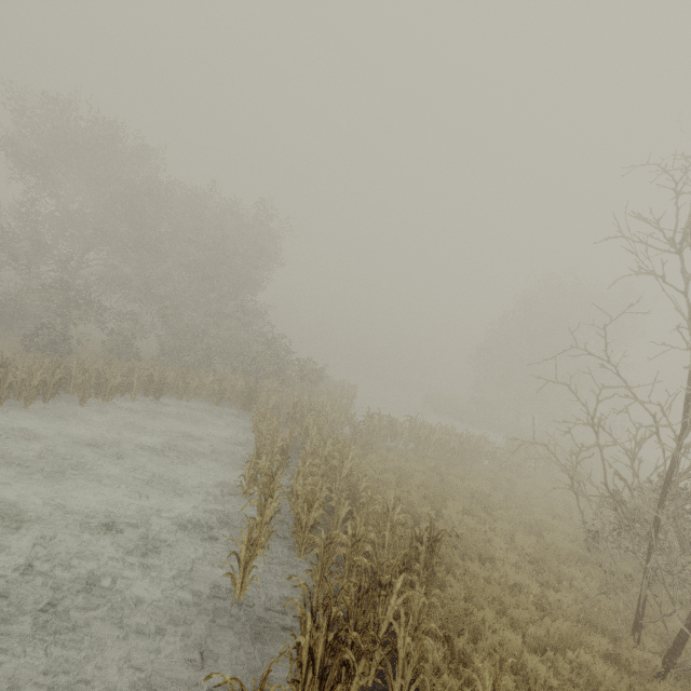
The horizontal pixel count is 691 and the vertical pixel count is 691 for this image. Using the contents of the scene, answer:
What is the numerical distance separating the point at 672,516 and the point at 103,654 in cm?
993

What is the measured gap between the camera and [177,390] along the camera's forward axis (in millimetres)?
19516

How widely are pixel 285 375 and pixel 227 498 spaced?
16863 mm

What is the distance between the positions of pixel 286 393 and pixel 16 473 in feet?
48.1

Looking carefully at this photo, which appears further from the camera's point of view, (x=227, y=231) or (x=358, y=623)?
(x=227, y=231)

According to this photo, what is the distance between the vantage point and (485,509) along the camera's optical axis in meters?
12.7

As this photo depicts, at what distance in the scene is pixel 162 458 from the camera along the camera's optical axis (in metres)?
11.6

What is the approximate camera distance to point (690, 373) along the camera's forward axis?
23.1 ft

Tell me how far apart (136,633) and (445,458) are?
15451 millimetres

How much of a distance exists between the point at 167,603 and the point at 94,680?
1.46 m

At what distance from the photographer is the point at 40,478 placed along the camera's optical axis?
8.86m

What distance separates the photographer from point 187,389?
19.5 metres

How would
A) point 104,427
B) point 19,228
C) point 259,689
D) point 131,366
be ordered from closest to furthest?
point 259,689 → point 104,427 → point 131,366 → point 19,228

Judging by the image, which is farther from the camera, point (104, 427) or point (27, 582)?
point (104, 427)

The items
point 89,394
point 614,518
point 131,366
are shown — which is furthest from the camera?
point 131,366

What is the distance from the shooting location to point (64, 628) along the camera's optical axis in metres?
5.12

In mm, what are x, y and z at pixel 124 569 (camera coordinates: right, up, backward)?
(-4151, -4212, -6496)

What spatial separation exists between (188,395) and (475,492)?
15.4 metres

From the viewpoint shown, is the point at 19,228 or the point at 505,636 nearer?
the point at 505,636
